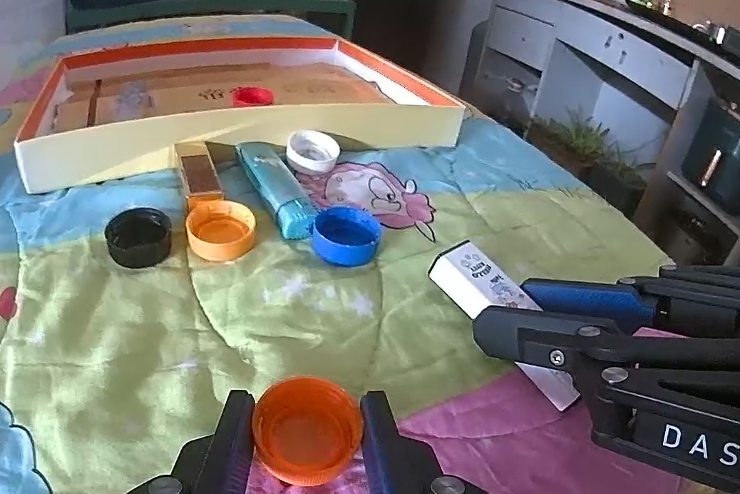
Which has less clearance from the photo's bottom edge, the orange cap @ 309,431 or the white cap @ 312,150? the orange cap
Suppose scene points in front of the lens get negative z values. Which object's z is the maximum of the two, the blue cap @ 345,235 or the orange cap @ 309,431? the orange cap
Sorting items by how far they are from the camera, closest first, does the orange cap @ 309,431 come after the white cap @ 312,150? no
